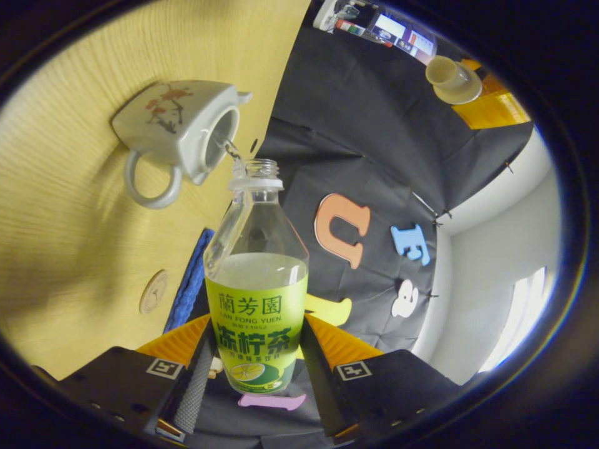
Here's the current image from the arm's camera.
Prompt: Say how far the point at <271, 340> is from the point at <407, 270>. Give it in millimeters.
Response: 1192 millimeters

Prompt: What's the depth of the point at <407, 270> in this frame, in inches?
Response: 41.3 inches

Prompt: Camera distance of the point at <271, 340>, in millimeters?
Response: 92 millimeters

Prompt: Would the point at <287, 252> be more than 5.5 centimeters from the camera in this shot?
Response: yep

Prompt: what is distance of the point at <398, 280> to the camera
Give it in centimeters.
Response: 98.7 centimeters

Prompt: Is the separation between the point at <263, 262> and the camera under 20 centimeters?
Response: yep

